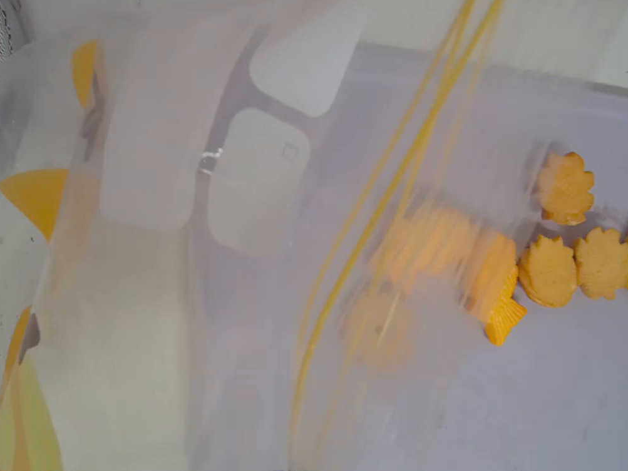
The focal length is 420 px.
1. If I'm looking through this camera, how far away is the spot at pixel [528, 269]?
Around 27.2 cm.
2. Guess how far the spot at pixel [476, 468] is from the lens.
Around 26.1 cm.
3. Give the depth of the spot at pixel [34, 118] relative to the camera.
Around 19.9 cm.
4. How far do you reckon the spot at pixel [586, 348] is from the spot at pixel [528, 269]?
Around 7.3 cm.
